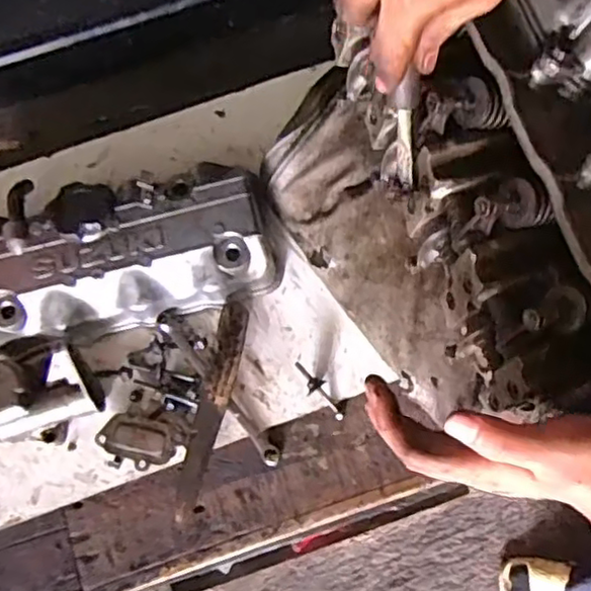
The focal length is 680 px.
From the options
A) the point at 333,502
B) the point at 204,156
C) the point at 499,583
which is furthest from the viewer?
the point at 499,583

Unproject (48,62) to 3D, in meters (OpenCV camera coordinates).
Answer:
(-0.245, -0.235, 0.766)

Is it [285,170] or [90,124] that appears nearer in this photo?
[285,170]

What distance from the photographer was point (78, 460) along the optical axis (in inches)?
27.18

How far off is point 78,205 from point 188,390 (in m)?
0.198

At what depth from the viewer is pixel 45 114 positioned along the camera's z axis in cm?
81.0

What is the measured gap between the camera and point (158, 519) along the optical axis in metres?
0.668

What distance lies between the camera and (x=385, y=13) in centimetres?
32.3

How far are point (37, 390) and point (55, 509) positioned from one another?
0.382 feet

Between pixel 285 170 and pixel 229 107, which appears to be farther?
pixel 229 107

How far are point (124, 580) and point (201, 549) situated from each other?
0.076 m

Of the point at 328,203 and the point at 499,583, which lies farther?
the point at 499,583

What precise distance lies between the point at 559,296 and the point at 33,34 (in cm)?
59.6

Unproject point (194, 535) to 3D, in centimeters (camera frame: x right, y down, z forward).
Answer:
(-9.5, 23.2, 66.0)

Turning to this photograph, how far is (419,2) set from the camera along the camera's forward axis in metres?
0.306

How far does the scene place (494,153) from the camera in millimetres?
429

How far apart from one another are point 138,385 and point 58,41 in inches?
13.90

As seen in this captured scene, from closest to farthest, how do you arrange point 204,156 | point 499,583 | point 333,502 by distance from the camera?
1. point 333,502
2. point 204,156
3. point 499,583

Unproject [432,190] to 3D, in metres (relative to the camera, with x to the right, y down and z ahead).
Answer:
(0.088, -0.066, 0.429)

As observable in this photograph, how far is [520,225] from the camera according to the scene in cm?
40.0

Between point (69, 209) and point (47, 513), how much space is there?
28.9 cm

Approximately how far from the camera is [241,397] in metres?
0.684

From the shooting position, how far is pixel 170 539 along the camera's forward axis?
2.164 feet
